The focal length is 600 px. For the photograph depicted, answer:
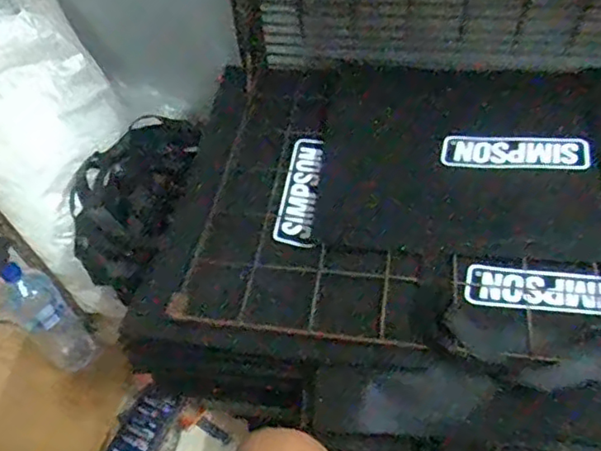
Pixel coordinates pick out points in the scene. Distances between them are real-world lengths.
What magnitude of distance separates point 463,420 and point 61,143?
34.42 inches

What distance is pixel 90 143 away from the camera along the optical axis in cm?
118.2

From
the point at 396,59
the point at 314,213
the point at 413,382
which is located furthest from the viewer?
the point at 396,59

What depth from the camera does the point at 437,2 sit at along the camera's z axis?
1.030m

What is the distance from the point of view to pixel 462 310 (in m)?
0.860

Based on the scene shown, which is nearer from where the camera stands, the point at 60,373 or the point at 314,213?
the point at 314,213

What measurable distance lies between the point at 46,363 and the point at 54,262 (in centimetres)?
20.7

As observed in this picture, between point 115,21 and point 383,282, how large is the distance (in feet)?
3.102

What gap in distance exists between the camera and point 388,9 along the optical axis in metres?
1.064

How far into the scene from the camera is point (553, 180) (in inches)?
41.86

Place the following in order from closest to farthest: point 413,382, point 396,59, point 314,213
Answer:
point 413,382 → point 314,213 → point 396,59

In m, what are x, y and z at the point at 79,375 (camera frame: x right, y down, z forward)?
(-0.445, 0.302, 1.208)

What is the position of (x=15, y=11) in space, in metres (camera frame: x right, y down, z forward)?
(-0.505, -0.379, 1.061)

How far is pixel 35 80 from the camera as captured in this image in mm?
1108

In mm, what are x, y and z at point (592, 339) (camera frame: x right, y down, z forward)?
(412, 160, 845)

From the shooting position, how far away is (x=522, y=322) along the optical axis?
2.810 feet

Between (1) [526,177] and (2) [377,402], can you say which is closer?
(2) [377,402]

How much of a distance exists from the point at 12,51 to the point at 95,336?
572 millimetres

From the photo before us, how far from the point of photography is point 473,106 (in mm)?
1195

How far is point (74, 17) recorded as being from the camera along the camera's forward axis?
1432 mm

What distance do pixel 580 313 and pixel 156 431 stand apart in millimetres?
772

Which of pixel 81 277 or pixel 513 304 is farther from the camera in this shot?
pixel 81 277

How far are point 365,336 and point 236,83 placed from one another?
70.5cm
